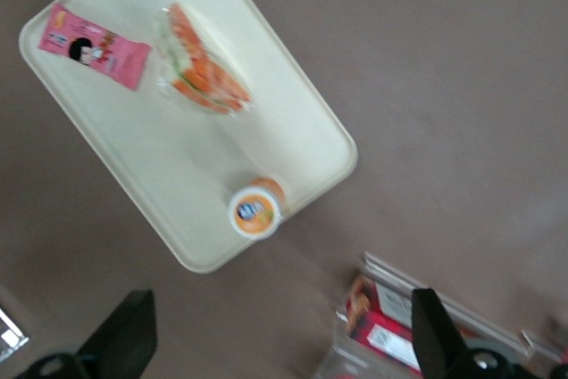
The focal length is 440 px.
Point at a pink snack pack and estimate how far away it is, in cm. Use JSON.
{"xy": [72, 36], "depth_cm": 50.5}
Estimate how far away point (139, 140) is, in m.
0.55
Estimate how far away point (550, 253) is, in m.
0.55
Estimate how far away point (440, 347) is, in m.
0.11
